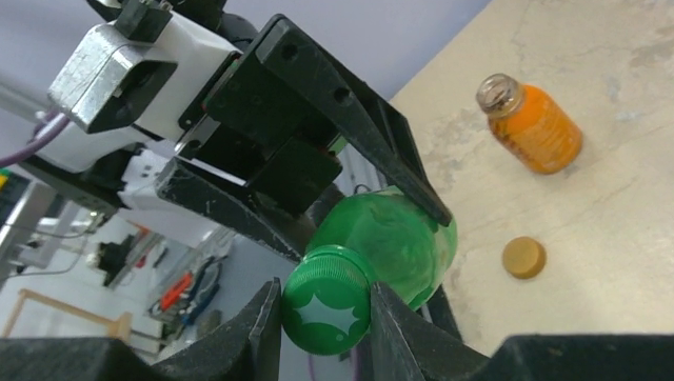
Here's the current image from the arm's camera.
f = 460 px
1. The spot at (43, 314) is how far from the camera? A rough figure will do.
Around 94 in
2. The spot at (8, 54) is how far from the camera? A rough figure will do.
Around 26 in
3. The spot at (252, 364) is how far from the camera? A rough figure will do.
Around 3 in
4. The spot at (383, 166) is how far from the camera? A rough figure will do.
Around 9 in
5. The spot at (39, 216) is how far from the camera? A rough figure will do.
Around 48 in
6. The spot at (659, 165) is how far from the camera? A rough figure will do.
Around 15 in
